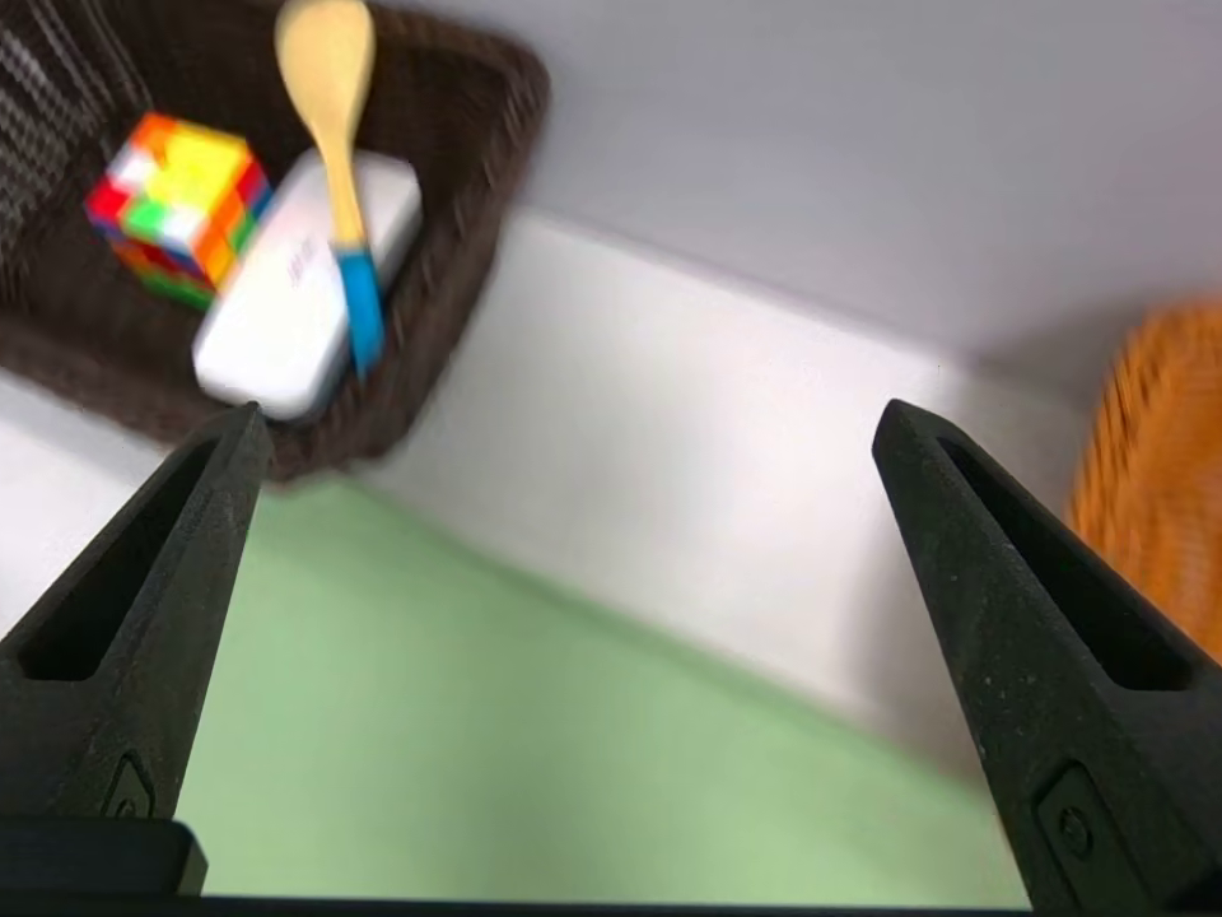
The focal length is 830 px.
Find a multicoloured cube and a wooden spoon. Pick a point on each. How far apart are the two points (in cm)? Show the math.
Multicoloured cube: pixel (181, 192), depth ≈ 35.4 cm
Wooden spoon: pixel (334, 87), depth ≈ 32.6 cm
Difference across the image ≈ 7.8 cm
Depth difference = 35.4 - 32.6 = 2.8 cm
Straight-line distance = √(difference across the image² + depth difference²) = √(7.8² + 2.8²) = 8.3 cm
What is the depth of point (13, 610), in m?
0.37
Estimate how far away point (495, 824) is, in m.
0.31
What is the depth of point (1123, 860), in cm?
6.8
